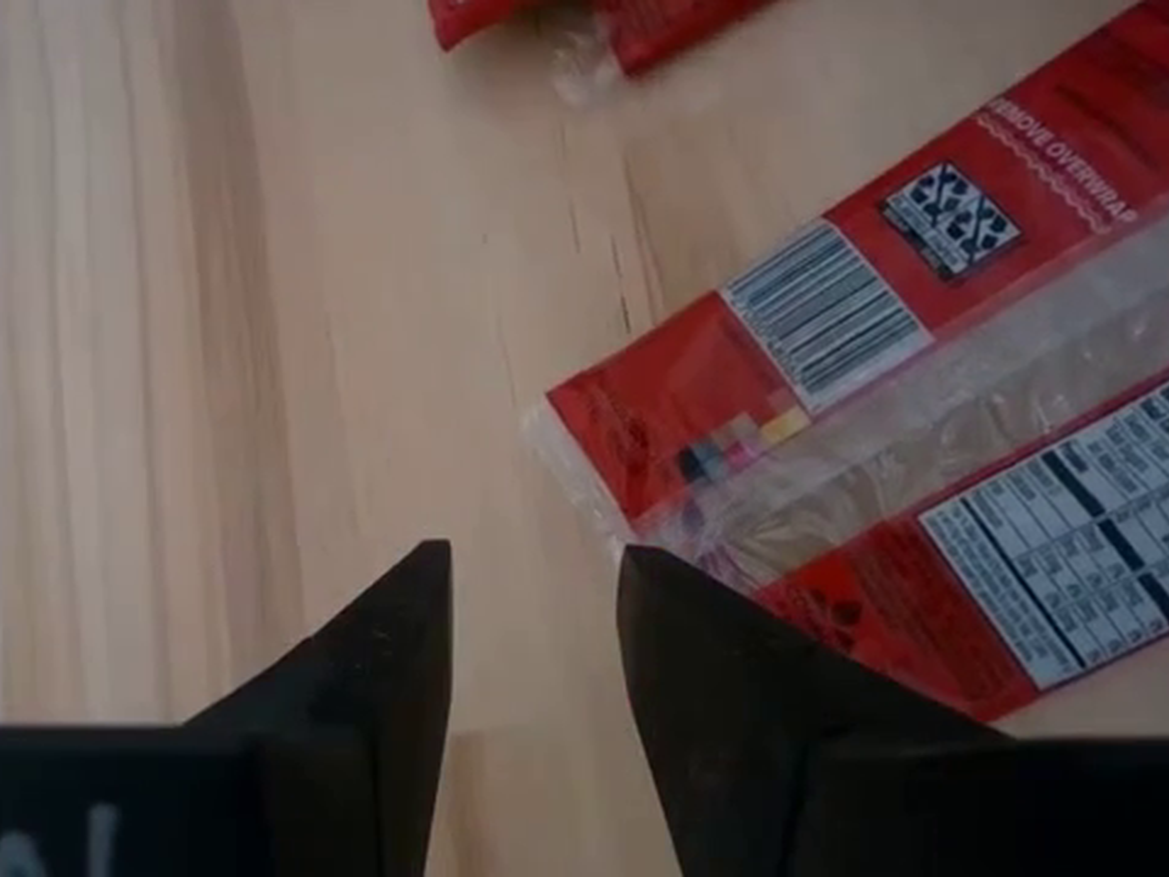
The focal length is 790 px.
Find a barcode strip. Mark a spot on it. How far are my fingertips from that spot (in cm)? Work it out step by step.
Where the fingertips would meet: at (549, 584), depth ≈ 11.0 cm
Barcode strip: at (836, 327), depth ≈ 15.8 cm
Forward = object depth - fingertip depth = 15.8 - 11.0 = 4.8 cm
Right of the fingertips ≈ 6.2 cm
Down from the fingertips ≈ -4.3 cm
Straight-line distance = sqrt(forward^2 + right^2 + down^2) = sqrt(4.8^2 + 6.2^2 + (-4.3)^2) = 8.9 cm
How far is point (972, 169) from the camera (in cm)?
15.5
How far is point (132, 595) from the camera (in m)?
0.22
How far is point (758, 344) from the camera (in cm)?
16.5
